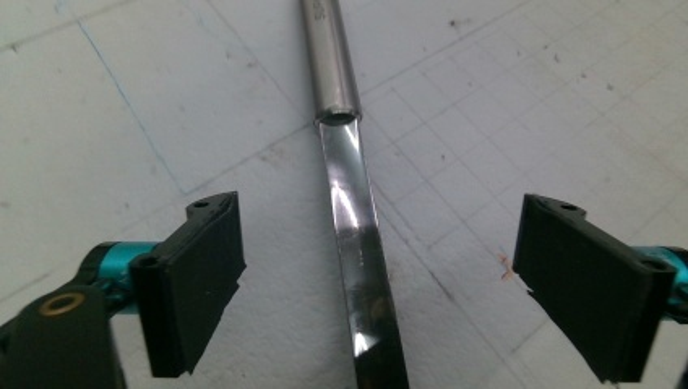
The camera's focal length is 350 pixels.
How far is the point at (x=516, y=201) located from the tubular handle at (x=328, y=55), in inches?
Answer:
4.3 in
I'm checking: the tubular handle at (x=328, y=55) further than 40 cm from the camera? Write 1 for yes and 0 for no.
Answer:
0
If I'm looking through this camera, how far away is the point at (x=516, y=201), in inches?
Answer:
6.1 in
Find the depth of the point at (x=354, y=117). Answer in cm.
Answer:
15.4 cm
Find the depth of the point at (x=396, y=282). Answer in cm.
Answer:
13.9 cm
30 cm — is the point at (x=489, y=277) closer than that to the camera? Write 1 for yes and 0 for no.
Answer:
1
